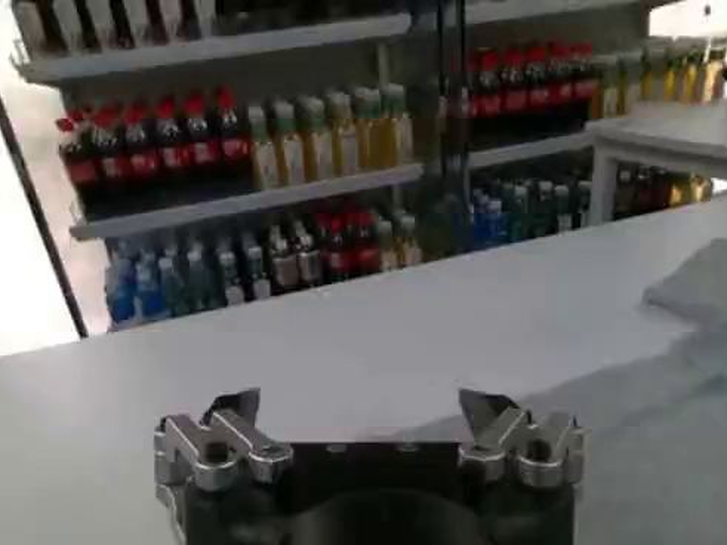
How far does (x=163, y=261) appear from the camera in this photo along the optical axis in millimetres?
1220

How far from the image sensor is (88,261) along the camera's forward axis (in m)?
1.57

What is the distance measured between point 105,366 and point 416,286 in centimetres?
30.5

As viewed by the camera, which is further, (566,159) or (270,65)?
(566,159)

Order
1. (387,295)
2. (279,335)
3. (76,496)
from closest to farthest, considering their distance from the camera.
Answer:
(76,496) → (279,335) → (387,295)

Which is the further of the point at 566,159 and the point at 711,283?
the point at 566,159

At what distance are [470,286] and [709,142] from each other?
0.74 meters

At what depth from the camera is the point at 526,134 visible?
140.0cm

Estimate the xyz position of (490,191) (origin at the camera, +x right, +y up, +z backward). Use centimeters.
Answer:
(38.8, 24.7, -152.8)

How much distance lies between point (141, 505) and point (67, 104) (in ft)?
4.58

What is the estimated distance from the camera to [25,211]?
5.464 feet

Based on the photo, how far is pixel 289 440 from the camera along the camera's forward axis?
319 mm

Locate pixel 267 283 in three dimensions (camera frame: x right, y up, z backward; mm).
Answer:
(-259, -30, -1297)

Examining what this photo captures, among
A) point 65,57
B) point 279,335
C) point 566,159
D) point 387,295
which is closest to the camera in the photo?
point 279,335

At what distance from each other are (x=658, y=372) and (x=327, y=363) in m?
0.24

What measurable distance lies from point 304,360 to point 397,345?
0.08 meters

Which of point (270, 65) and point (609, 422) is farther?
point (270, 65)

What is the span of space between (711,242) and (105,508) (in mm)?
604

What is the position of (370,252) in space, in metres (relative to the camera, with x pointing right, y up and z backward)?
(0.018, 0.054, -1.344)

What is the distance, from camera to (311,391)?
1.190 ft

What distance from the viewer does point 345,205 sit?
4.766ft

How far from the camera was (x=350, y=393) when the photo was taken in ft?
1.18

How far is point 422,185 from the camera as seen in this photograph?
1350 millimetres
